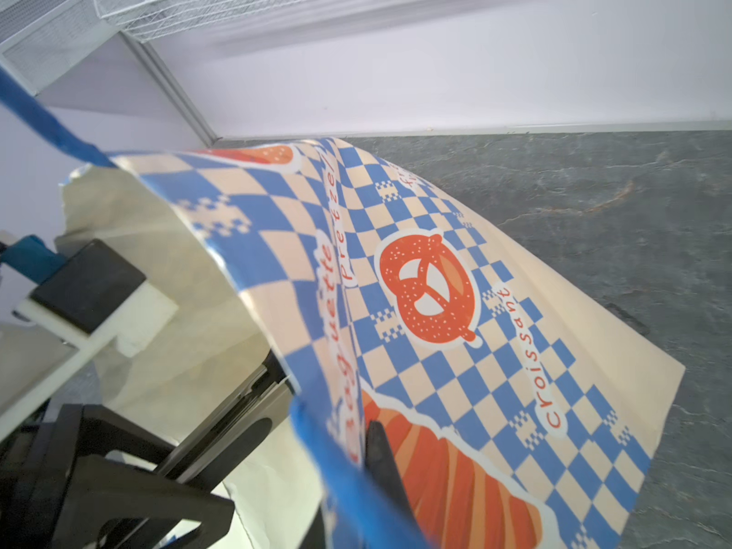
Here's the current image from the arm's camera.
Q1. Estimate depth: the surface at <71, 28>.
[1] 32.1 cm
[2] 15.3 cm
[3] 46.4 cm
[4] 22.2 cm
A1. 3

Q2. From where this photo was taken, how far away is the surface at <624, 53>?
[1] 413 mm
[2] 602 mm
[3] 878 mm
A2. 1

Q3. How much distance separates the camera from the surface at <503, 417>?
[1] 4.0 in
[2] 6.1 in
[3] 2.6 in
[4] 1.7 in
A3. 2

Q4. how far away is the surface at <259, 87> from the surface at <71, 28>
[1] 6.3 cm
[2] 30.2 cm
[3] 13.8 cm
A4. 2

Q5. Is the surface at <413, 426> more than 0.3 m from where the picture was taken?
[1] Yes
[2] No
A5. 2

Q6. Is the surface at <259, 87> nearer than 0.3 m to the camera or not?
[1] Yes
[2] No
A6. 2

